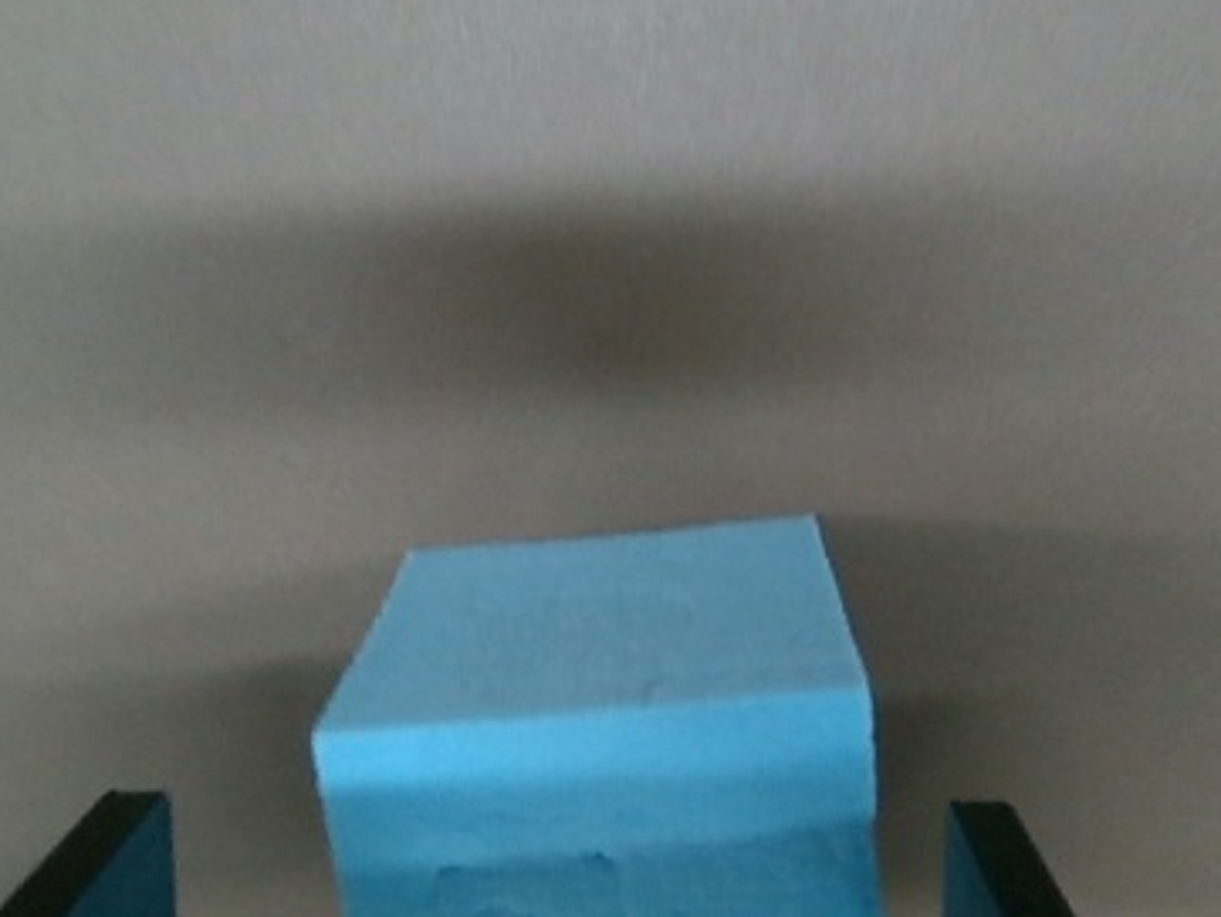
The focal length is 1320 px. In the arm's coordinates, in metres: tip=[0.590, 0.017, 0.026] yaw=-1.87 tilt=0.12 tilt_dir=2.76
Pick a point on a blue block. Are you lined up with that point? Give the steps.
Blue block: pixel (603, 861)
Where the gripper would land: (564, 825)
Gap right in the image ≈ 0.006 m
Gap up in the image ≈ 0.010 m (measured parallel to the ground, though from here the point appears below the landing spot)
Image right, in the arm's axes = (cos(yaw), sin(yaw)) = (cos(-1.87), sin(-1.87)) = (-0.295, -0.956)
Image up, in the arm's axes = (-sin(yaw), cos(yaw)) = (0.956, -0.295)
Move = gap right × image right + gap up × image up = 0.006 × (-0.295, -0.956) + 0.010 × (0.956, -0.295) = (0.008, -0.009) m
New position = tip + move = (0.590, 0.017) + (0.008, -0.009) = (0.598, 0.008) m
Length of the move = √(0.008² + (-0.009)²) = 0.012 m
Lined up (within 0.02 m)? 0.012 < 0.02, so yes
